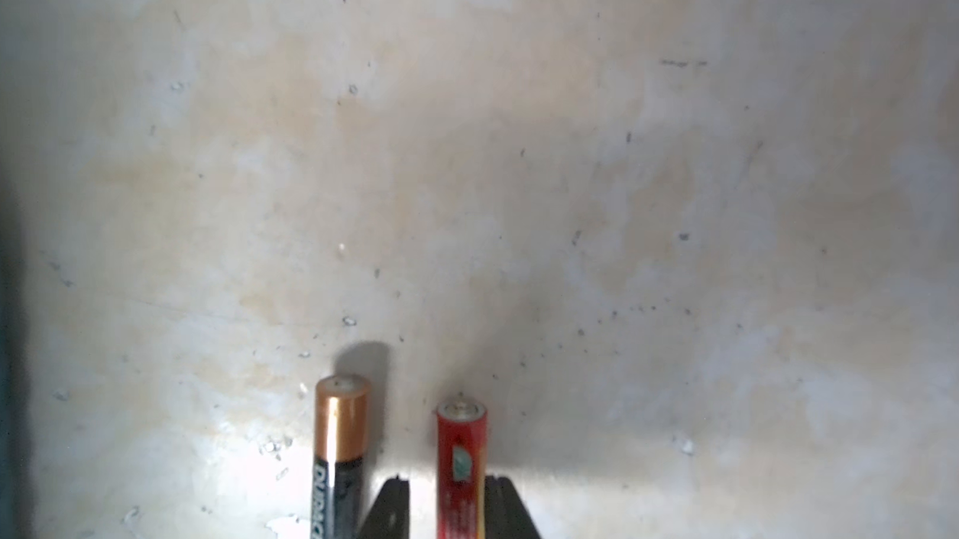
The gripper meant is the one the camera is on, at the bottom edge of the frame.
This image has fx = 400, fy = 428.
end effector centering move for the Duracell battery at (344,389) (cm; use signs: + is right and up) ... -2.5, 2.1
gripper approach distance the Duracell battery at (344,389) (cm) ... 1.4
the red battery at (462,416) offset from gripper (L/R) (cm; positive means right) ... 0.4
